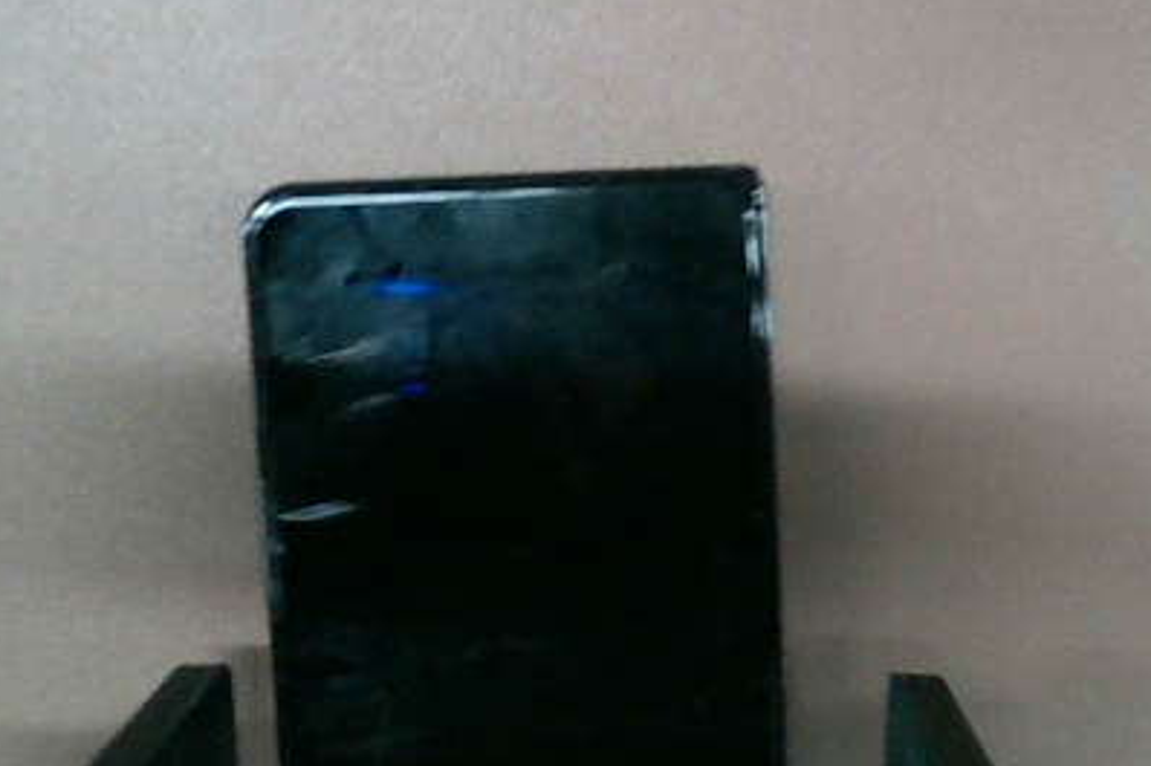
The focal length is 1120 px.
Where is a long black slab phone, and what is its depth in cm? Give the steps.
Position in the image: (521, 498)
Opposite edges: (269, 581), (778, 560)
Apparent size = √((778 − 269)² + (581 − 560)²) = 509 px
Physical size ≈ 6.8 cm
Depth = focal length × physical size ÷ apparent size = 1120 × 6.8 ÷ 509 = 15.0 cm
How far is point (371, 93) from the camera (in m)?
0.154
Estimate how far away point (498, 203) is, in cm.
14.7
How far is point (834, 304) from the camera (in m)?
0.167
